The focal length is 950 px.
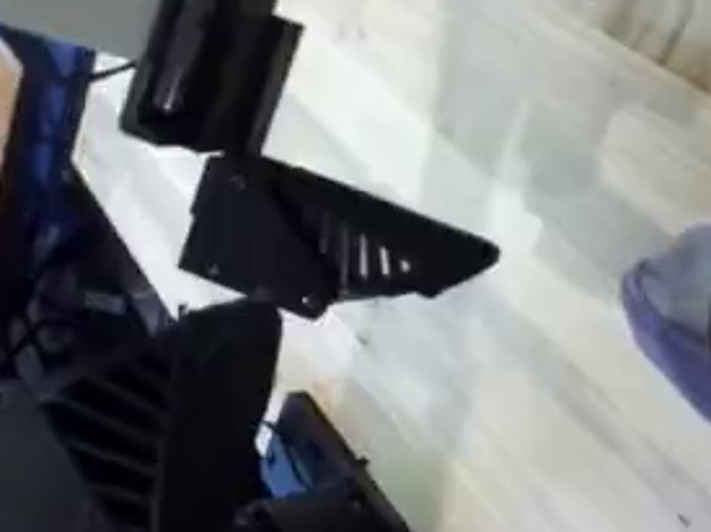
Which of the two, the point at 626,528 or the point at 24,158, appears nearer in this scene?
the point at 626,528

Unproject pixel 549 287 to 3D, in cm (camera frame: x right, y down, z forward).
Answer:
(9.3, 1.1, 44.5)

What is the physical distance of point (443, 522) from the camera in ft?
1.662

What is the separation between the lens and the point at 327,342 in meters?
0.600

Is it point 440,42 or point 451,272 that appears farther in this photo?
point 440,42

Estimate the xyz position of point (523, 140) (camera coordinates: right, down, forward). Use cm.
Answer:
(8.3, -6.2, 46.0)

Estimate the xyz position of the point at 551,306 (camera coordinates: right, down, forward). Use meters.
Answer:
(0.094, 0.019, 0.444)

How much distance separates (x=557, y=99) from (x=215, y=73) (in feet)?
0.627

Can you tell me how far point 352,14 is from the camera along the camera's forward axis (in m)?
0.580

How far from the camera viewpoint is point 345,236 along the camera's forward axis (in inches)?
12.55

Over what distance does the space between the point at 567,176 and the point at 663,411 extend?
11.9 cm

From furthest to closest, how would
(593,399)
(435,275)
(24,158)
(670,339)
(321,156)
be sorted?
(24,158)
(321,156)
(593,399)
(435,275)
(670,339)

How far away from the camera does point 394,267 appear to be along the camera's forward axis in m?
0.319

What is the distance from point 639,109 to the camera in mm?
401

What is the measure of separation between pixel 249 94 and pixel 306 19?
312 mm

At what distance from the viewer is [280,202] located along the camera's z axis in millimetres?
315

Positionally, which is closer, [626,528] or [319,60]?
[626,528]

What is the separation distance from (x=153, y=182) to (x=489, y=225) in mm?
408

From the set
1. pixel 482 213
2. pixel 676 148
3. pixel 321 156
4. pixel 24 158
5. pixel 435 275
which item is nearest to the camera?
pixel 435 275

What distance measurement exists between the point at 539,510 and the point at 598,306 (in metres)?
0.106

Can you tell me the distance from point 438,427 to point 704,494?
0.169m

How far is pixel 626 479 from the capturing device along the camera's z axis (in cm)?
40.6

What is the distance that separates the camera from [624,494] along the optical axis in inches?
16.02
